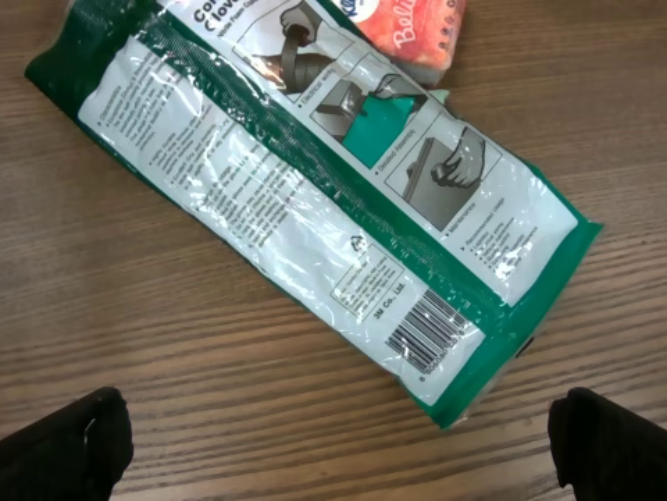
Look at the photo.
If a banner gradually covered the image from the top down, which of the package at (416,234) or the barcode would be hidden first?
the package
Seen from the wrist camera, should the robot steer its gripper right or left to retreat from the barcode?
left
